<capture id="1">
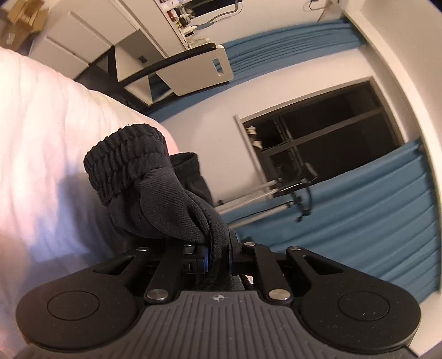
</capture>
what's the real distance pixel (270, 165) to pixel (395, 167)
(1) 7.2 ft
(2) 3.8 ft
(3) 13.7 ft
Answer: (2)
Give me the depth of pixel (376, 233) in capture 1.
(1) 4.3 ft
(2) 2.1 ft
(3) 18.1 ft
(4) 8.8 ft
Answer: (1)
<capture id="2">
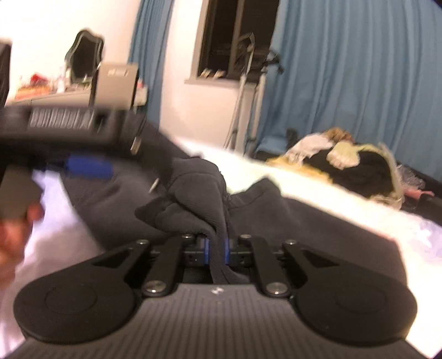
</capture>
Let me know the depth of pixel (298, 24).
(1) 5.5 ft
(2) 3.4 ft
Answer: (2)
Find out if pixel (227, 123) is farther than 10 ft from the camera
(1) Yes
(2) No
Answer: (2)
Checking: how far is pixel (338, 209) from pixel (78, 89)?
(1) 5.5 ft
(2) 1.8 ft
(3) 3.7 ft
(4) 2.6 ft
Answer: (1)
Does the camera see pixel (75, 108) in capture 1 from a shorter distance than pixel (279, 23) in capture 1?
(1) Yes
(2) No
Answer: (1)
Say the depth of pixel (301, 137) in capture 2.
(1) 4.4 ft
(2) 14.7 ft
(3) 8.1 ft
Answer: (1)
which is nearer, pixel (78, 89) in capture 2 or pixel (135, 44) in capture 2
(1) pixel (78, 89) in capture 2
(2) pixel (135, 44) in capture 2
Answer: (1)
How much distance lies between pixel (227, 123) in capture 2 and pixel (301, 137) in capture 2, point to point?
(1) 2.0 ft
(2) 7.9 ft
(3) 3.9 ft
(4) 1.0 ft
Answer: (1)
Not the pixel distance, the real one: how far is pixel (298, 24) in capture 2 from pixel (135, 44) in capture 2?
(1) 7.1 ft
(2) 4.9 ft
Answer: (2)
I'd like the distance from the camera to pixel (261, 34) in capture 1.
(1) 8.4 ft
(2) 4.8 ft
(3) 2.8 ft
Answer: (2)
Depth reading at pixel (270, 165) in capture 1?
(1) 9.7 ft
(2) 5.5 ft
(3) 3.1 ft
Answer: (2)
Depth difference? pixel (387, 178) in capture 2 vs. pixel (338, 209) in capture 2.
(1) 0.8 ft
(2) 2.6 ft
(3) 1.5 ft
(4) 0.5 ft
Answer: (3)
